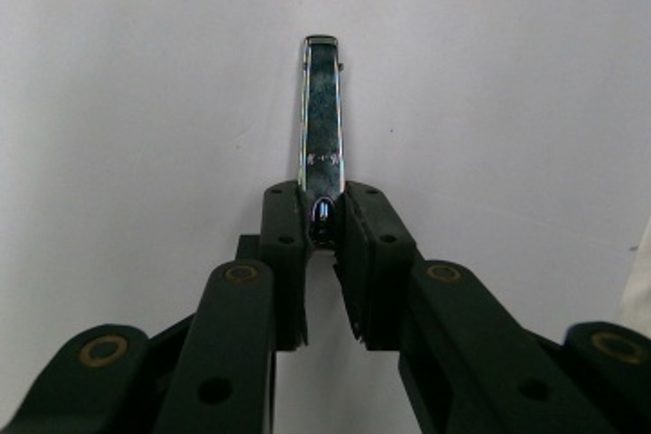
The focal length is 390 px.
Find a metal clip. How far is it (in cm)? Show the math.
Pixel: (320, 163)
Edges: (321, 37), (321, 246)
Span in the image = 246 - 37 = 209 px
Real span ≈ 5.5 cm
Depth = focal length · real span / span in the image = 390 · 5.5 / 209 = 10.3 cm
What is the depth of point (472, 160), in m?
0.110
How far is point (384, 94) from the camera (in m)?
0.107
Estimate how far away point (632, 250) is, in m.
0.115
